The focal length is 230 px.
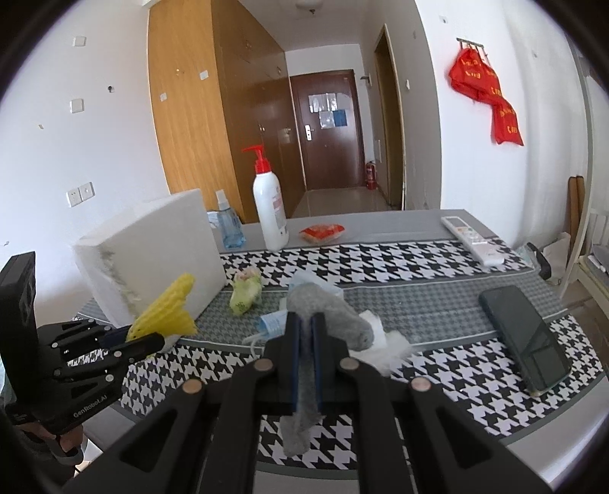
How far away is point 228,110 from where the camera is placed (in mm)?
1256

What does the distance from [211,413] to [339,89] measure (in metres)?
4.002

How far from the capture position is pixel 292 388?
70mm

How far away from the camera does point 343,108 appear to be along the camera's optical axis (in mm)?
3101

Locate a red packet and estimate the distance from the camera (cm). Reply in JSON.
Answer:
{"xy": [322, 231], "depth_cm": 43.8}

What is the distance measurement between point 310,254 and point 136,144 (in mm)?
1523

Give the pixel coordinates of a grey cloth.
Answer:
(324,307)

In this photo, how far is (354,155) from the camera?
137.04 inches

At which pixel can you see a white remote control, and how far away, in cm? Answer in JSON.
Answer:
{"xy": [470, 239], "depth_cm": 34.2}

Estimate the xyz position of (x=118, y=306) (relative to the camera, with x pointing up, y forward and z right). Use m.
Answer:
(-0.058, 0.212, -0.225)

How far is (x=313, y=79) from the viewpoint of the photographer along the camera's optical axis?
2899mm

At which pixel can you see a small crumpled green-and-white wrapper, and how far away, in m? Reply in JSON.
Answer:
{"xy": [246, 292], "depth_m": 0.293}

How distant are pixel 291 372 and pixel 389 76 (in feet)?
9.575

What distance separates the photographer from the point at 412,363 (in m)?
0.196

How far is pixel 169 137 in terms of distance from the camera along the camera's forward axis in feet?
4.226

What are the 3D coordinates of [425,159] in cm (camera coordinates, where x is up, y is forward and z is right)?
(66.3, 131.1, 81.0)

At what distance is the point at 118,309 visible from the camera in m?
0.220

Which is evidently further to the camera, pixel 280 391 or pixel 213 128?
pixel 213 128

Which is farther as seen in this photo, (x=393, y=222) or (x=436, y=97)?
(x=436, y=97)

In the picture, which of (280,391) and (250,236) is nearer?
(280,391)

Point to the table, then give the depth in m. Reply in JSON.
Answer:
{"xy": [437, 300], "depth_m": 0.262}

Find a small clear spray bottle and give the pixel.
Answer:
(227, 224)

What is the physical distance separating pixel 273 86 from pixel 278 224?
265.1 cm
